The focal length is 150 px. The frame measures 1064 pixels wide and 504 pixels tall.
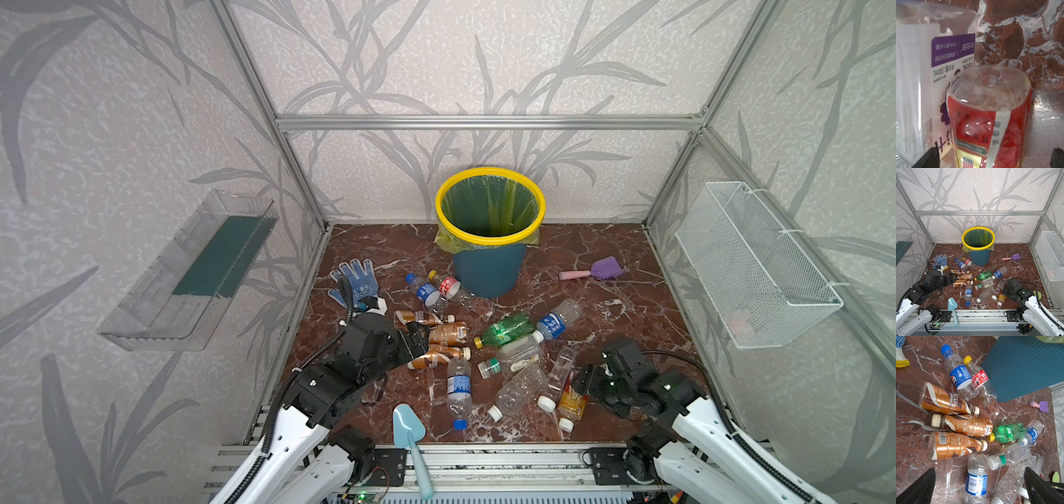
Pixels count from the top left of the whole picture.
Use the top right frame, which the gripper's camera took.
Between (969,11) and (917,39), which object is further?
(969,11)

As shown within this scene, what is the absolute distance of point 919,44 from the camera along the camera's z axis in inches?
3.45

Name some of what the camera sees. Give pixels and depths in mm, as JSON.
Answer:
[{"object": "red-and-yellow bottle", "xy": [989, 119], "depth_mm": 88}]

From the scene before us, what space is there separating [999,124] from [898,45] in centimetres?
7.3

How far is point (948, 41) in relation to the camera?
10.1 cm

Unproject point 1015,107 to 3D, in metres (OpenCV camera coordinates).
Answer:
(0.021, 0.013, 0.087)

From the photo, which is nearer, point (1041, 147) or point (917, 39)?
point (917, 39)

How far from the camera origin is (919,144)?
116 mm

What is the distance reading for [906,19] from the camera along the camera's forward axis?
85 millimetres

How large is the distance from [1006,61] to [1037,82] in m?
0.03

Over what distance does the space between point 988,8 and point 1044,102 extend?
0.09m

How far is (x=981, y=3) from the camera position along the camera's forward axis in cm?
12.8

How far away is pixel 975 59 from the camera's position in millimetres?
149

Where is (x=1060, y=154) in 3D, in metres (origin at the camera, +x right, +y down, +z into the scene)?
(0.046, 0.037, 0.083)

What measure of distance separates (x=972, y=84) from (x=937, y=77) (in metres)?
0.02

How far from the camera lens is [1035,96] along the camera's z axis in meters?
0.13

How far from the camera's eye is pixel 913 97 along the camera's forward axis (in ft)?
0.34

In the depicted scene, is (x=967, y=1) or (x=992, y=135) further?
(x=967, y=1)
